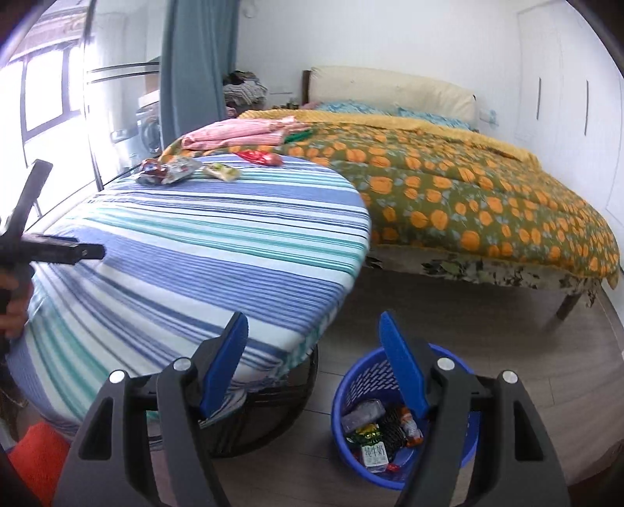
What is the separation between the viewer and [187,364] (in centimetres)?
7.0

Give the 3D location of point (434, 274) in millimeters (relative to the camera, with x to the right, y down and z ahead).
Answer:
(357, 47, 636)

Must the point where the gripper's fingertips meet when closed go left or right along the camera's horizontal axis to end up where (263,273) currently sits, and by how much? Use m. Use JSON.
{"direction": "left", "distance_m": 0.042}

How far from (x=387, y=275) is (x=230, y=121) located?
822 mm

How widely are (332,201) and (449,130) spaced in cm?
119.2

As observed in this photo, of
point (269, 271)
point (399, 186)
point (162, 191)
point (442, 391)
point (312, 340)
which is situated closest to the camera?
point (442, 391)

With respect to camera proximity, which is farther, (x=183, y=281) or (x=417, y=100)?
(x=417, y=100)

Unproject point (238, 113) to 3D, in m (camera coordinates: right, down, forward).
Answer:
(-0.731, -1.442, 1.998)

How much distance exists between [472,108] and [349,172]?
7.297ft

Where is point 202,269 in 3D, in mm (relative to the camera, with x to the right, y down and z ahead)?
(-97, 10, 199)

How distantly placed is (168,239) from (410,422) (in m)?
0.566

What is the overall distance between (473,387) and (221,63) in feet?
9.412

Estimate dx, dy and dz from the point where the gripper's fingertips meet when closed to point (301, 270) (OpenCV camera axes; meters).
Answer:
(-0.010, -0.026, 0.072)

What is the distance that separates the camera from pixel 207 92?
1533 millimetres

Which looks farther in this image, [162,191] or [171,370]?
[162,191]

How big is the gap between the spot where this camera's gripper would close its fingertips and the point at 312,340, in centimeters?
4.3

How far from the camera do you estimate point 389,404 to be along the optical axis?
456 mm

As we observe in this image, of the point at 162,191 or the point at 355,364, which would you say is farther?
the point at 162,191

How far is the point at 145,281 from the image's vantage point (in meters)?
0.181

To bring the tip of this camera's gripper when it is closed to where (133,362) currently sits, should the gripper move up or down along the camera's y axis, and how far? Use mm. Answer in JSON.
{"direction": "down", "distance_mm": 34}

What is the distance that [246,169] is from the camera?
452mm

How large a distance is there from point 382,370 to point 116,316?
41.9 cm

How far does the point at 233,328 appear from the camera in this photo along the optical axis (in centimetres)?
9.8

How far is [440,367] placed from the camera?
0.227 ft

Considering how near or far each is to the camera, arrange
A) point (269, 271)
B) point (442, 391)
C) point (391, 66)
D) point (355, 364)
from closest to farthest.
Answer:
point (442, 391) → point (269, 271) → point (355, 364) → point (391, 66)

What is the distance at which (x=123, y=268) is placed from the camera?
19.7cm

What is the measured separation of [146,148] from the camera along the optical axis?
2.011 m
